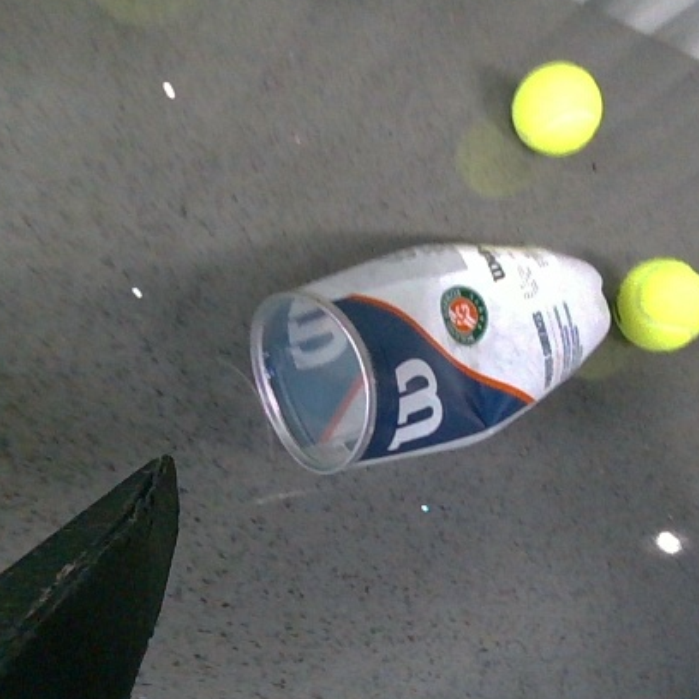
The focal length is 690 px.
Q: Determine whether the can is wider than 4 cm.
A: yes
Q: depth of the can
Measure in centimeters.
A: 28.0 cm
